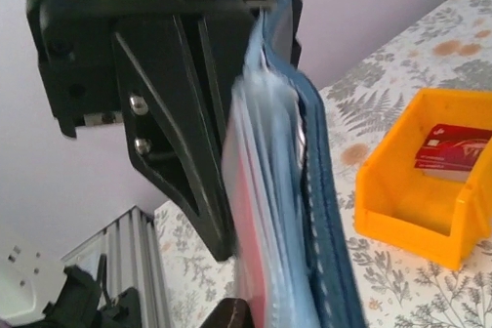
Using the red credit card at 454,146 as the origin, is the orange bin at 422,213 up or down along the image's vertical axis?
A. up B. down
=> B.
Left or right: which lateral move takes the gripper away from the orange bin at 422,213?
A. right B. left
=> B.
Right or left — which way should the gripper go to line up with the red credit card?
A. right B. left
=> A.
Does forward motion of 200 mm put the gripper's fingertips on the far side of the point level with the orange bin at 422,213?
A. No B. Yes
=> A.
